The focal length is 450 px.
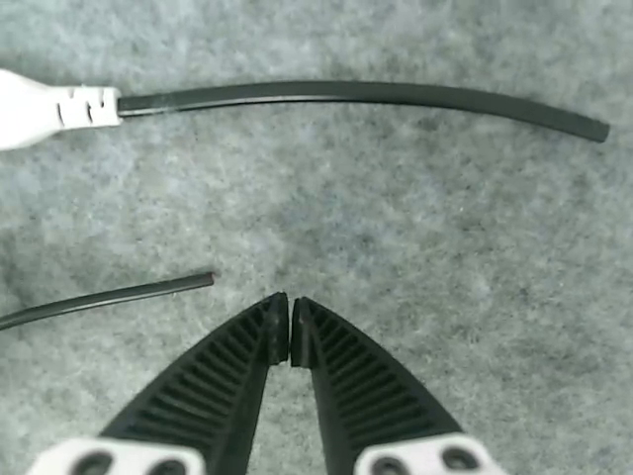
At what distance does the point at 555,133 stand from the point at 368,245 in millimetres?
61

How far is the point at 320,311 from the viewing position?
0.388 ft

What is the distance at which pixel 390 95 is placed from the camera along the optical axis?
12.1 centimetres

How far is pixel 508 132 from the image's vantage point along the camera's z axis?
0.414 feet

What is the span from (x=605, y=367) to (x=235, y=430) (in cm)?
11.9

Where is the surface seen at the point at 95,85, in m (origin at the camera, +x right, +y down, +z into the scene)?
(-0.059, -0.040, 0.123)

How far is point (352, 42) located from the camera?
0.395 ft

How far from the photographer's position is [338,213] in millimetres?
130

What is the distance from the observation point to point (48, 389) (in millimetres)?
142

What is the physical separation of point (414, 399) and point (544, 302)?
0.223 ft

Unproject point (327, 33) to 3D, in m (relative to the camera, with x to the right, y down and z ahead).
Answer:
(0.004, -0.053, 0.120)

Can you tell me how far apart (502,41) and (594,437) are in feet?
0.42

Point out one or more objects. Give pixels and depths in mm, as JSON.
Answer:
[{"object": "plug", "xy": [39, 109], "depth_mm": 116}]

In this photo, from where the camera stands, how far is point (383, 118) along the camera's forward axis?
0.12 m

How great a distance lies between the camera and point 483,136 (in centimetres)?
12.6
